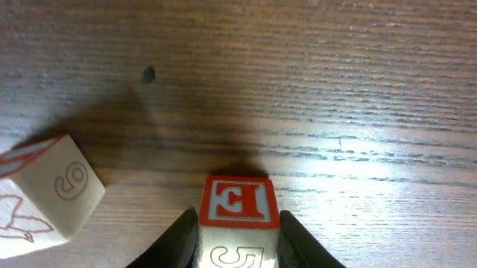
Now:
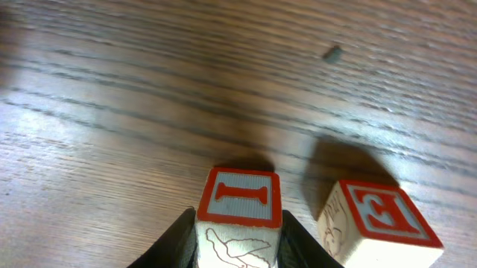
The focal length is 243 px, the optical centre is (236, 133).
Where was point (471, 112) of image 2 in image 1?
[293, 103]
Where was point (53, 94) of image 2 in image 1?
out of view
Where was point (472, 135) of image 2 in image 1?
[305, 122]
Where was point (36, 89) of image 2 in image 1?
out of view
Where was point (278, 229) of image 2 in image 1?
on the gripper
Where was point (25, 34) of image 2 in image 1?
out of view
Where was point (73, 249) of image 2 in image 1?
out of view
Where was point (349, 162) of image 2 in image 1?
[212, 167]
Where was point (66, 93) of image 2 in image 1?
out of view
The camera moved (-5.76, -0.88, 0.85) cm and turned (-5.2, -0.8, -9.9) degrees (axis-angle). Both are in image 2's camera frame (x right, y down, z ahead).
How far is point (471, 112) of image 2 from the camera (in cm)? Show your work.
In image 1: (293, 103)
Lens distortion: small
Without the rotation = (293, 103) rotated by (5.2, 0.8, 9.9) degrees = (304, 91)
Disparity in x = 304 - 471 = -167 px
Pixels from centre = 304 - 236 = 68 px
Depth = (focal length · move right - pixels from centre · move ahead) / disparity = (243 · (-5.76) - 68 · 0.85) / (-167) = (-1399.68 - 57.8) / (-167) = -1457.48 / (-167) = 8.7 cm
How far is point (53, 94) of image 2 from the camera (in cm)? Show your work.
In image 1: out of view, so can't triangulate
Depth by eye ≈ 9.2 cm
